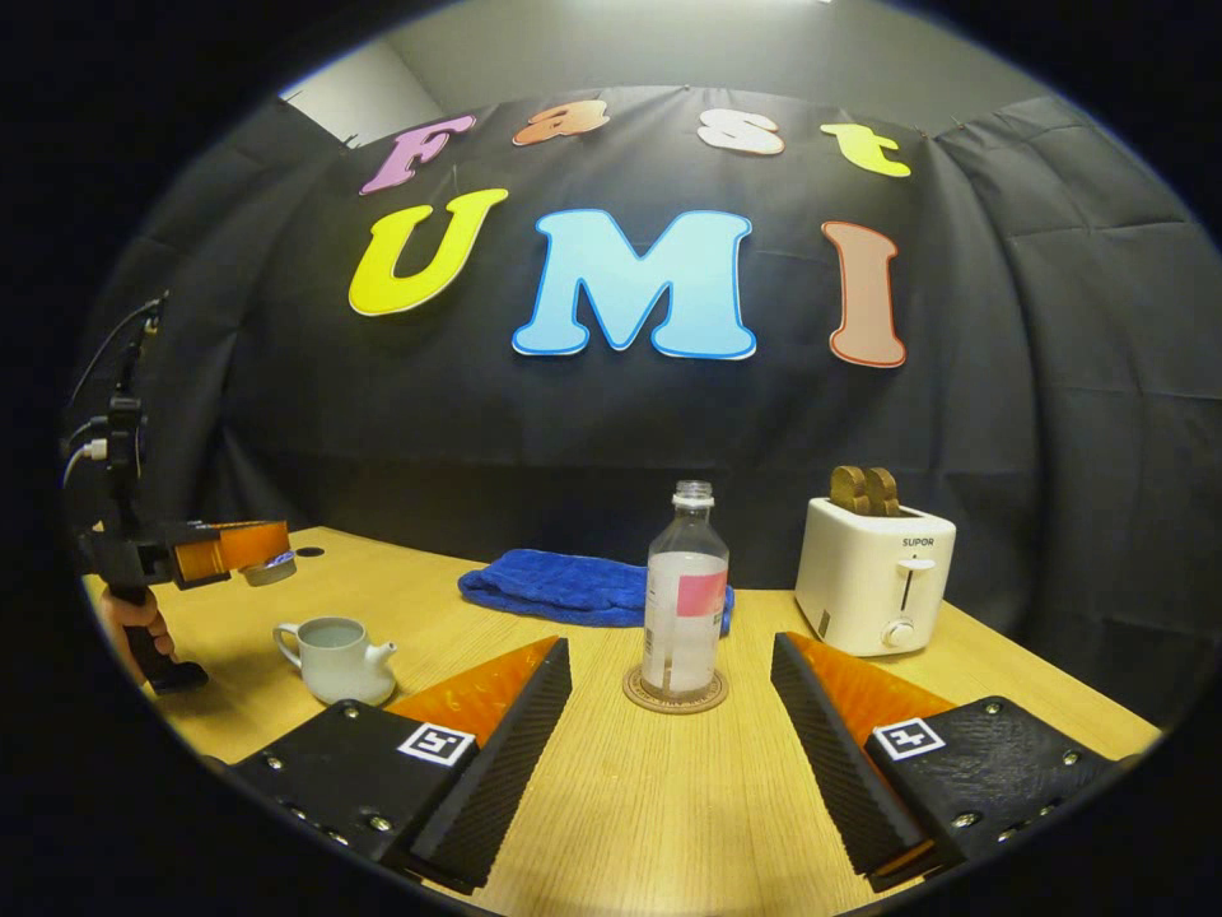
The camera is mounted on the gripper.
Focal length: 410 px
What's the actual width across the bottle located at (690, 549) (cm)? 5.4 cm
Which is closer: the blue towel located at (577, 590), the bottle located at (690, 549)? the bottle
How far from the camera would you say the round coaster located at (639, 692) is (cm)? 28.6 cm
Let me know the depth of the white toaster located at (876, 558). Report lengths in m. 0.322 m
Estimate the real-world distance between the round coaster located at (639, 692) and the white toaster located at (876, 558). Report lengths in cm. 24.3 cm
